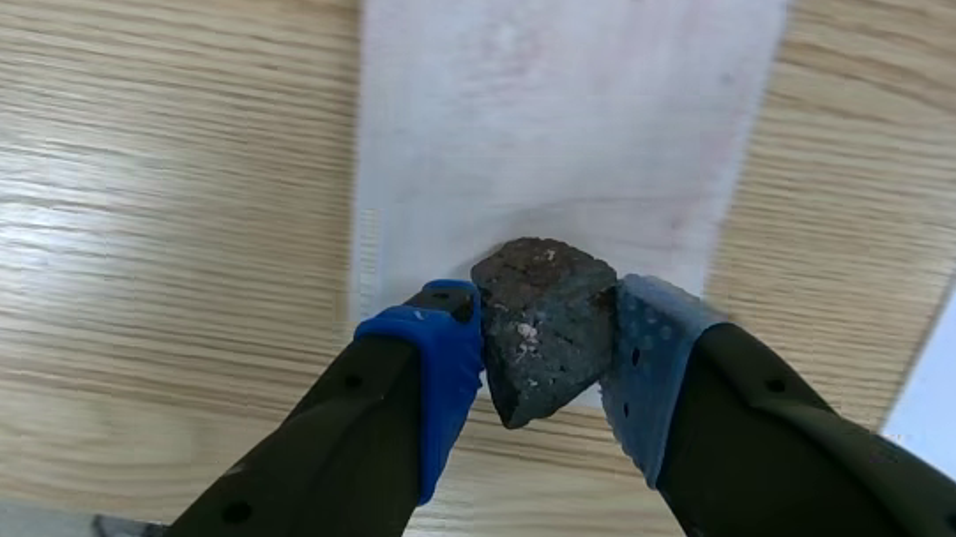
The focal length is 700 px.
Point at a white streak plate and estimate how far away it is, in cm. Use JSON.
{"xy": [580, 101], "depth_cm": 10.3}
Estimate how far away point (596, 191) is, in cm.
10.9
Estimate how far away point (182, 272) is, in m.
0.13
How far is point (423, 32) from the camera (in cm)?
10.0
